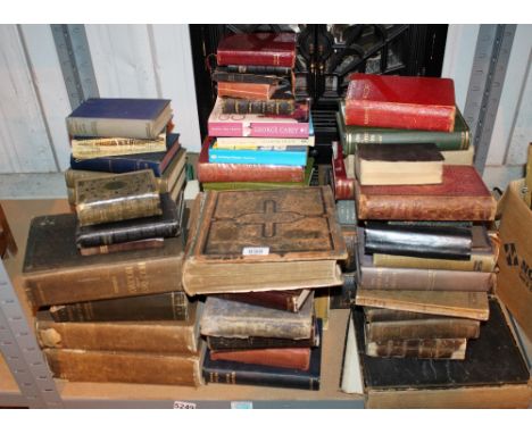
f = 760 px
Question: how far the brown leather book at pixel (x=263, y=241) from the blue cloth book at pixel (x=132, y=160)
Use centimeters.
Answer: 38.3 centimeters

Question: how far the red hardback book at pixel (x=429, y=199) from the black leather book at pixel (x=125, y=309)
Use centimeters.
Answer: 55.5 centimeters

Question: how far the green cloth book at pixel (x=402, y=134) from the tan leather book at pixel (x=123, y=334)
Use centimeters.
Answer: 61.3 centimeters

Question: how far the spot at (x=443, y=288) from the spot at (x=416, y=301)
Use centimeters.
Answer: 5.3 centimeters

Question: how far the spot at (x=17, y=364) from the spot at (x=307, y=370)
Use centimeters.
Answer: 50.9 centimeters

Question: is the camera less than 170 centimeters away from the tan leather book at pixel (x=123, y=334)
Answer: yes

